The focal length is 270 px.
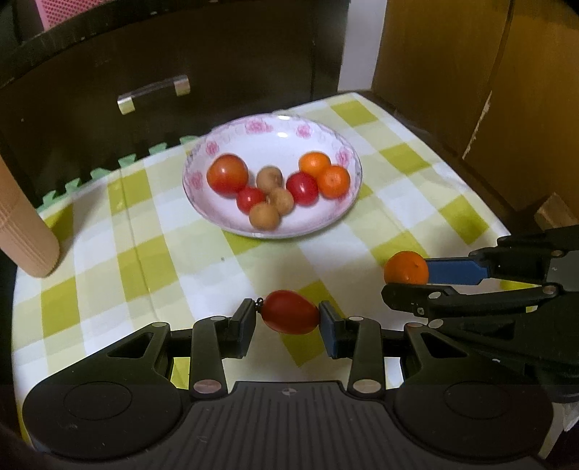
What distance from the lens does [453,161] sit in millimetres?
668

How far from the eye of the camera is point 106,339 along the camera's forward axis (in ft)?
0.614

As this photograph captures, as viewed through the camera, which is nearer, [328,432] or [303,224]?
[328,432]

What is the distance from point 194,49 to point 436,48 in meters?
0.688

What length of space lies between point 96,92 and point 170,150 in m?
0.134

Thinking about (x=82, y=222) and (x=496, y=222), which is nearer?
(x=82, y=222)

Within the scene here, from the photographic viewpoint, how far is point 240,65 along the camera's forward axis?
0.291m

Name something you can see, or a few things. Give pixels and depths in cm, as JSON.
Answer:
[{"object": "counter", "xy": [145, 231], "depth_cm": 25.2}, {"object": "fruit bowl", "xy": [347, 203], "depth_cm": 24.1}]

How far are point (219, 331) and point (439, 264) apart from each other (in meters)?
0.146

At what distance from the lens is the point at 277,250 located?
0.818ft

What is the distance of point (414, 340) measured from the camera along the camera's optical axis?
82 millimetres

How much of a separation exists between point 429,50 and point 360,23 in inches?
9.57

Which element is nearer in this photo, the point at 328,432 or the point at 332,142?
the point at 328,432

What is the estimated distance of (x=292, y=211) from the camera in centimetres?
26.3

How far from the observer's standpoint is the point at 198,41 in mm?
240

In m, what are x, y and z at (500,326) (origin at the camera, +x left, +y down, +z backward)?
(-0.082, 0.032, -0.077)

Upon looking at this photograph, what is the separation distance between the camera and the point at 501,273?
13.0 cm

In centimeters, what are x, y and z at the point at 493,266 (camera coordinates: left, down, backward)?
(-12.8, 1.4, -13.3)
